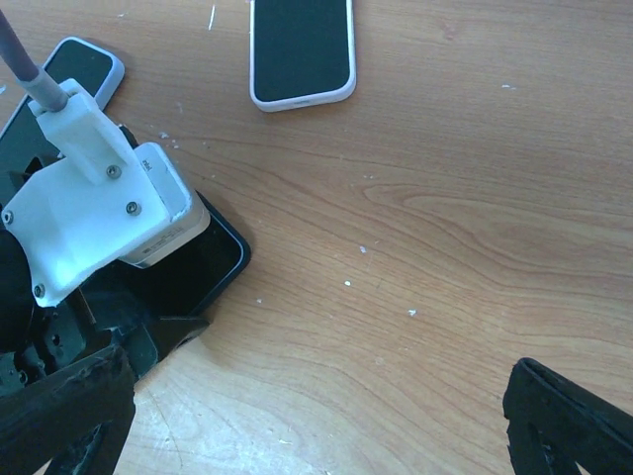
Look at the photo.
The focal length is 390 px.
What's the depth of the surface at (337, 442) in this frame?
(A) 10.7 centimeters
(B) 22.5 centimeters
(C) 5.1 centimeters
(B) 22.5 centimeters
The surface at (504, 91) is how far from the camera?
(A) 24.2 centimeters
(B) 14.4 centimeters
(A) 24.2 centimeters
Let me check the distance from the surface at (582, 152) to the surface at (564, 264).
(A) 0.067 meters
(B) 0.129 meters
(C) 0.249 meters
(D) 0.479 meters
(A) 0.067 meters
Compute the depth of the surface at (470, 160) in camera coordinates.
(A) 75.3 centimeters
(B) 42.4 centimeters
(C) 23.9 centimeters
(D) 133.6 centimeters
(C) 23.9 centimeters
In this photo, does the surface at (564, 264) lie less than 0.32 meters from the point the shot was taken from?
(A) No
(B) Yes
(B) Yes
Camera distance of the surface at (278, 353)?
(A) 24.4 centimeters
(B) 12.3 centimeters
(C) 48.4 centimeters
(A) 24.4 centimeters
